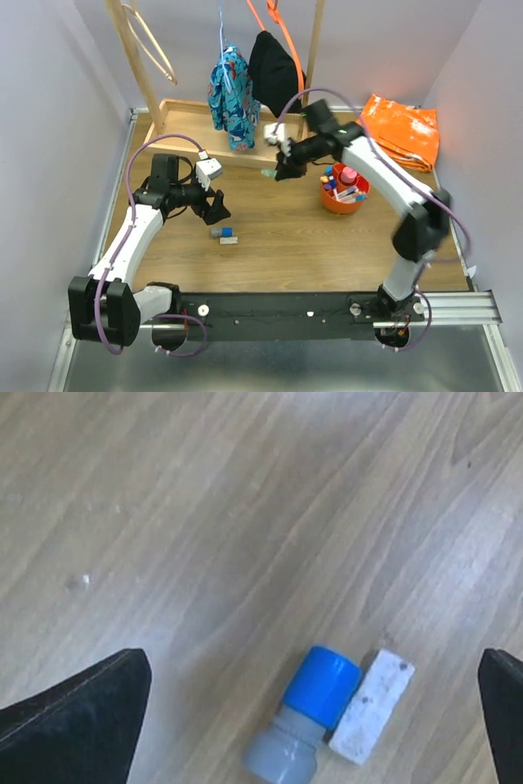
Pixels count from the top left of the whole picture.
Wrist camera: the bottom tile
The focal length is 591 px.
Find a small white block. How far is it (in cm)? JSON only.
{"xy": [371, 703], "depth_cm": 28.3}
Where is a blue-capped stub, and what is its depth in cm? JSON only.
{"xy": [305, 719], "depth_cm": 26.1}
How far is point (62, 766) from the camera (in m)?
0.104
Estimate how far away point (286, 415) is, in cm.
30.2
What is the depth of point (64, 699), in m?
0.108
